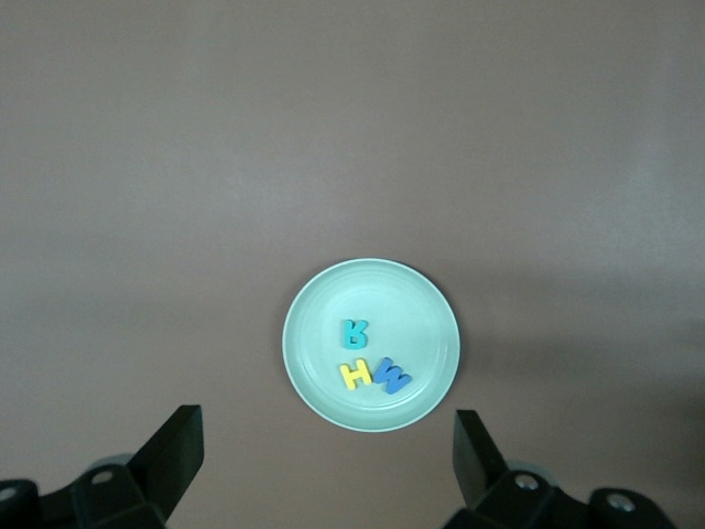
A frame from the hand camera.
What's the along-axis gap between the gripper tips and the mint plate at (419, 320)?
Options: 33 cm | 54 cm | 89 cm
33 cm
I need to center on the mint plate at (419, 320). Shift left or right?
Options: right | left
right
